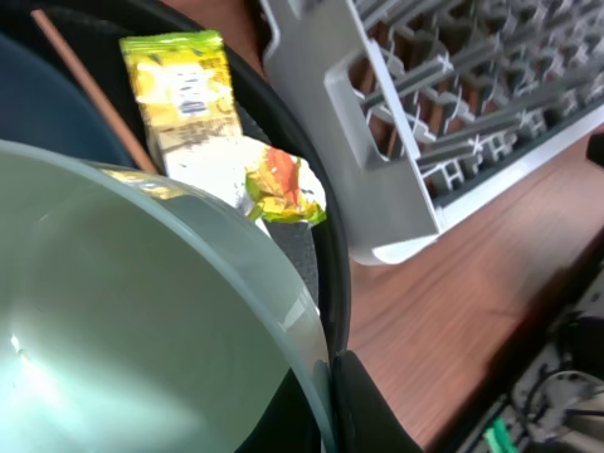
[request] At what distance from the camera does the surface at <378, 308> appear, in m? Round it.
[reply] 0.32
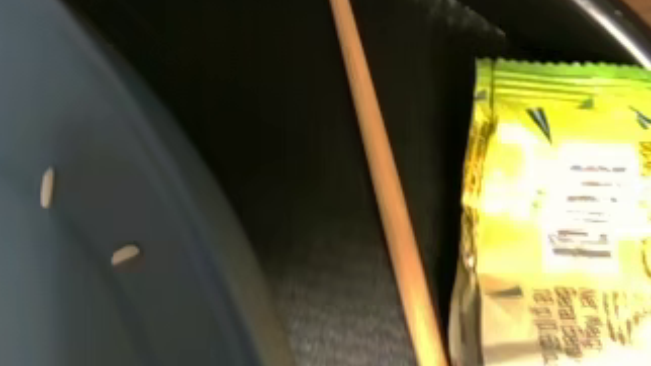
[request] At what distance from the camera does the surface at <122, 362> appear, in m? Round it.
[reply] 0.11
